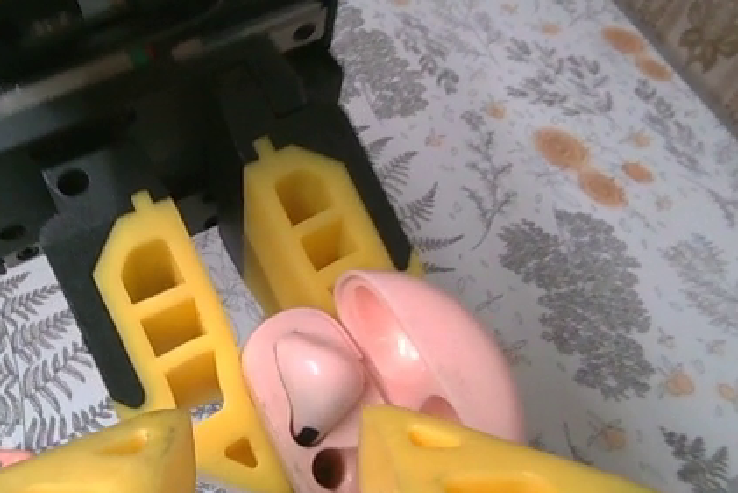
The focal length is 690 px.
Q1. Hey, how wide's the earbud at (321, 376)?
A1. 1.4 centimeters.

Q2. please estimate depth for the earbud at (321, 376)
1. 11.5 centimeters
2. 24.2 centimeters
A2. 1

